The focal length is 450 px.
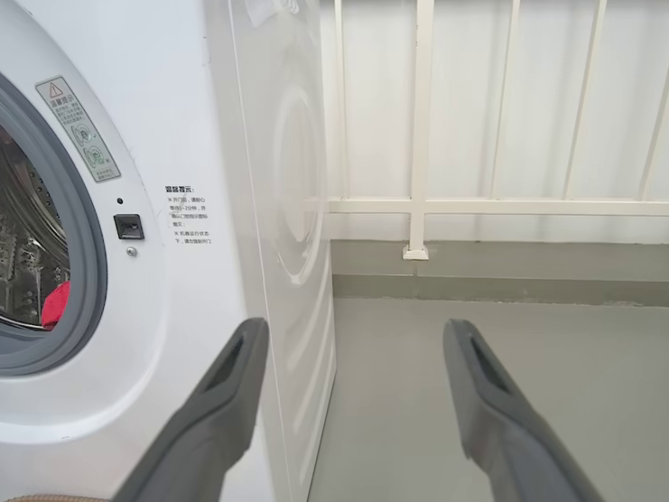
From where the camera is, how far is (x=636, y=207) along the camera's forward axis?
1.110m

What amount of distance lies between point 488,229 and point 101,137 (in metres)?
1.160

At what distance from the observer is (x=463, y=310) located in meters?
1.089

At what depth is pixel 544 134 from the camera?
112.7 centimetres

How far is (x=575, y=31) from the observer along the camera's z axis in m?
1.029

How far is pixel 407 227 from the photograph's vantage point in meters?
1.279

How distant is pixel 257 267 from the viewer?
0.391 m

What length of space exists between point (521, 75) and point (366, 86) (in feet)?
1.257

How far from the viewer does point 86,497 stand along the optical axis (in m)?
0.489

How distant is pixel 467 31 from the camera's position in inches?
41.54

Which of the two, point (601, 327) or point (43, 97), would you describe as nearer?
point (43, 97)

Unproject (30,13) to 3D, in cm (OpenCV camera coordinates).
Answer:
(-20.6, -16.0, 29.5)

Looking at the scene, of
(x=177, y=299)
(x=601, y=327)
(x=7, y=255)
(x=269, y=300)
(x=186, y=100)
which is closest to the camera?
(x=186, y=100)

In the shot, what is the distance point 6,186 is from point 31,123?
1.401 feet

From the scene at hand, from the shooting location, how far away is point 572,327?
1.007 metres

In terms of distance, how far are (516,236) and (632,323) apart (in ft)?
1.314

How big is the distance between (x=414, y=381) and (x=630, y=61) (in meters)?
0.923

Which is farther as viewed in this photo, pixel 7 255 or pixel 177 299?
pixel 7 255

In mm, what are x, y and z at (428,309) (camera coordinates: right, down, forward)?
(230, 144, 1076)

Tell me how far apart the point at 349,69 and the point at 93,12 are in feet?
2.902

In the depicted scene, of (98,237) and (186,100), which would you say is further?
(98,237)

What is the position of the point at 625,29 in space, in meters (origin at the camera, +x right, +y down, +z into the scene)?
(0.684, -0.522, 1.014)

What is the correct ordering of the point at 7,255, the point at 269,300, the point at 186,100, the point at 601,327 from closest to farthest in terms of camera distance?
1. the point at 186,100
2. the point at 269,300
3. the point at 7,255
4. the point at 601,327
